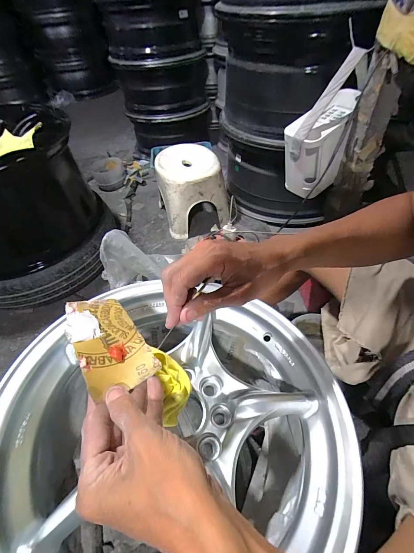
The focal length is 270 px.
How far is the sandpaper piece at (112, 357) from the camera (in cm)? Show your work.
Edges: (93, 300), (129, 390)
Actual size ≈ 9.6 cm
Apparent size = √((129 - 93)² + (390 - 300)²) = 97 px
Depth = focal length × actual size / apparent size = 270 × 9.6 / 97 = 26.7 cm
